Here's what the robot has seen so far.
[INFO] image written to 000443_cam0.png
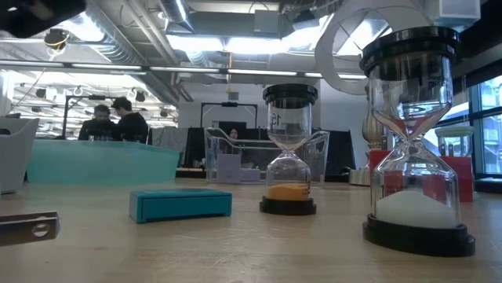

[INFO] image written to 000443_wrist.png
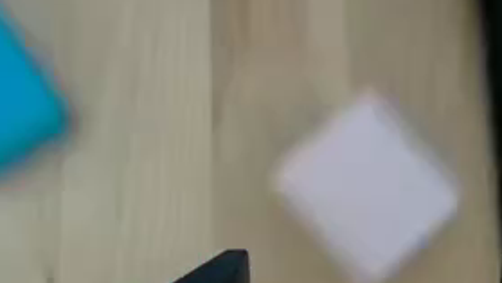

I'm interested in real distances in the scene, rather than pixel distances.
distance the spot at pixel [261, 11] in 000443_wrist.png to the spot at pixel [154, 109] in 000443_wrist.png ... 49 mm.
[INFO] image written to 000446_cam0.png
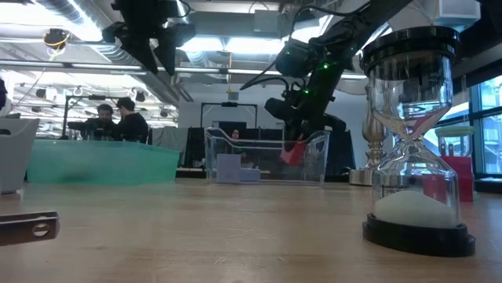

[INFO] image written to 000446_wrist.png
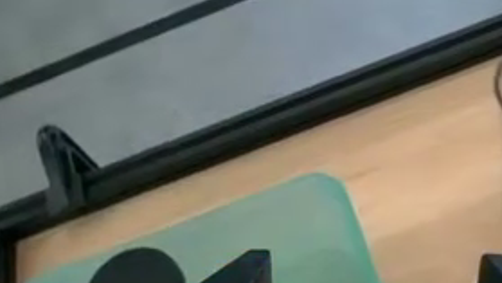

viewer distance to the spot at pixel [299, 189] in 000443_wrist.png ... 167 mm.
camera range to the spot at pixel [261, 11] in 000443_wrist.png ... 202 mm.
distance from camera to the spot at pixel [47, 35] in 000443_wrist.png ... 199 mm.
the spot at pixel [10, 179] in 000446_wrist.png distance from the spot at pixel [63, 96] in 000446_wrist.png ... 295 mm.
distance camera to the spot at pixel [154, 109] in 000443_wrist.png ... 194 mm.
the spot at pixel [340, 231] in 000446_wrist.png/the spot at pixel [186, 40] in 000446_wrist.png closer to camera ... The spot at pixel [340, 231] in 000446_wrist.png.
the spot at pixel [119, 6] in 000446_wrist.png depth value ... 2011 mm.
